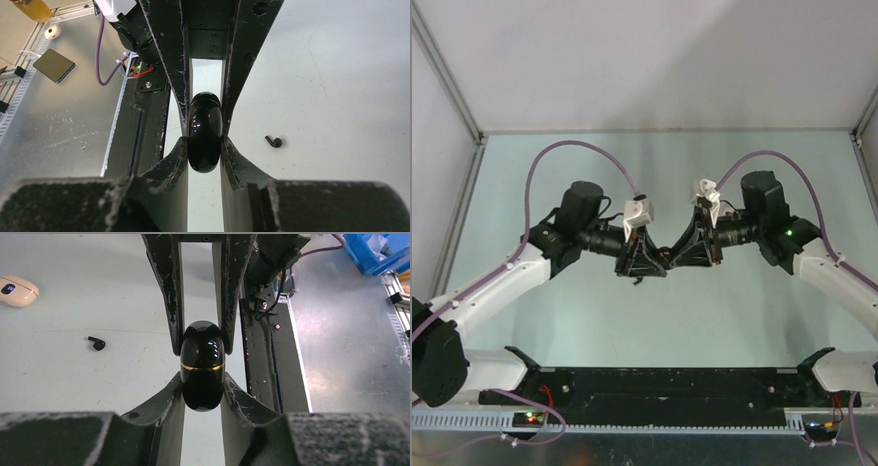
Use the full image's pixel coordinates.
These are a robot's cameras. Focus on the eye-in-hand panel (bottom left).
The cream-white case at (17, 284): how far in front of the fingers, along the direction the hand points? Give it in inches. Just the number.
7.8

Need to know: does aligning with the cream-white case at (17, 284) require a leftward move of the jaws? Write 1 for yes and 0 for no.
1

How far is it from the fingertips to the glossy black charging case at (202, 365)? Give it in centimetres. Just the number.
5.2

